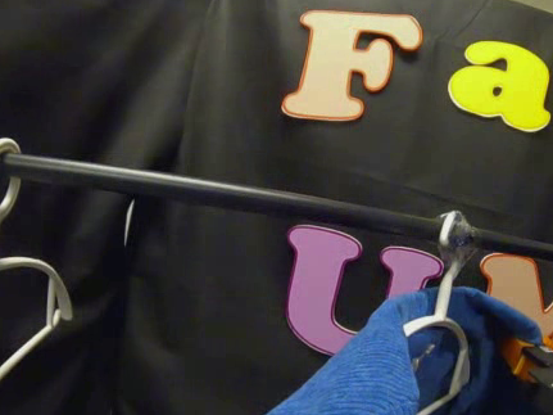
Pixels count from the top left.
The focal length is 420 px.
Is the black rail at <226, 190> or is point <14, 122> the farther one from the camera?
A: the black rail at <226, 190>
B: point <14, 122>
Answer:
B
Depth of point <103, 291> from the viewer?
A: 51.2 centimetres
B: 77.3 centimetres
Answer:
B
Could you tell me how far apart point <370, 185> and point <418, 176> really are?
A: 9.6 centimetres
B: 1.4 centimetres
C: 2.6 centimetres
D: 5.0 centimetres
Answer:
A
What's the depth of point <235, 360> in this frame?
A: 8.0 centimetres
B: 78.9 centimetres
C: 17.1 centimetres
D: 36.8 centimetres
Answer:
B
